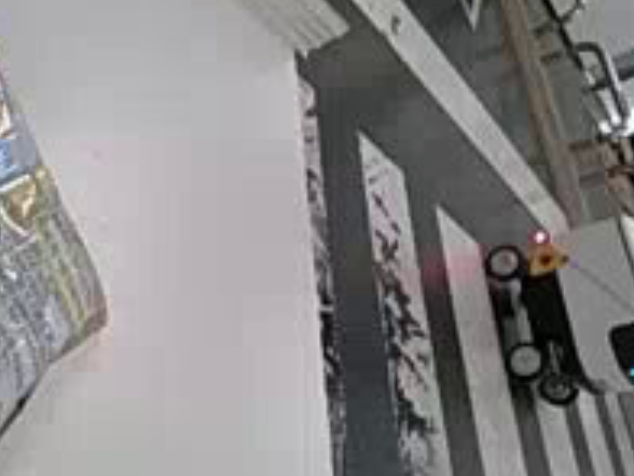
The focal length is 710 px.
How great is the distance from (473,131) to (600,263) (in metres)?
1.353

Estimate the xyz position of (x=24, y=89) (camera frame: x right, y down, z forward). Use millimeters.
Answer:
(-134, -68, 305)

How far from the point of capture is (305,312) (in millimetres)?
467

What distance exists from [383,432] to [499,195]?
271.2 centimetres

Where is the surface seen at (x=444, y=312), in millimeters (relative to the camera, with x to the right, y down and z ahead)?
(515, 306, 3034)

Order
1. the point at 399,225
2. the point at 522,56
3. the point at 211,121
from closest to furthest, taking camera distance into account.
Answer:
the point at 211,121 < the point at 399,225 < the point at 522,56

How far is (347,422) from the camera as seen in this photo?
2.036m

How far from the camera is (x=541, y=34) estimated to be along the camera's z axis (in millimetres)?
8486

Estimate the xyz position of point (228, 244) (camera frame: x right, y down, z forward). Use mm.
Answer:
(-53, 4, 412)

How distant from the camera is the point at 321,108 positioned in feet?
8.464

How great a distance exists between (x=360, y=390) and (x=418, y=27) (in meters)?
2.690

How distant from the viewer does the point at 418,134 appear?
138.28 inches

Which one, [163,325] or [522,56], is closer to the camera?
[163,325]

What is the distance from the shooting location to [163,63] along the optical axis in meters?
0.412

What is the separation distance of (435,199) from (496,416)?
99.9cm

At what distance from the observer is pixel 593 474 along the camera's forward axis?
4.309 m

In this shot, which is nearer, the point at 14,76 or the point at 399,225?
the point at 14,76

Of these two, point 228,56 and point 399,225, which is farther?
point 399,225

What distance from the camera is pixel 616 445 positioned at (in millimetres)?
5120

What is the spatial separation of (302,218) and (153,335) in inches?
7.63

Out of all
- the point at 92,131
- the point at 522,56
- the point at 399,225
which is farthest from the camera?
the point at 522,56

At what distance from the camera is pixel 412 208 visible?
10.190 feet

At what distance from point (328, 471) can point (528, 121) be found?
6.546m
